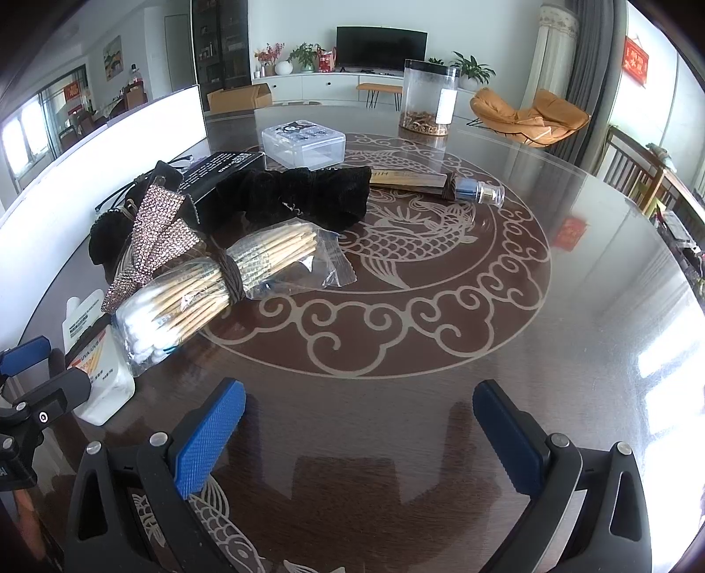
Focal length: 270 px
> Find the distance between the perfume bottle located at (440,185) and the camera.
around 8.0 inches
> Of pixel (270,158) and pixel (293,452), which one is farther from the camera?
pixel (270,158)
> How far into the scene is pixel (502,184), counting from the camera?
around 10.0 inches
> Tell me how far it is between the perfume bottle located at (440,185) and pixel (293,259).
around 5.7 inches
> how far between pixel (354,137) and pixel (293,452)
around 13.5 inches
> I want to know how far pixel (136,312) is from the camera.
around 3.6 inches
> distance camera pixel (293,259)
around 5.3 inches
> What's the range from the camera to pixel (356,93)?
around 80.5 inches
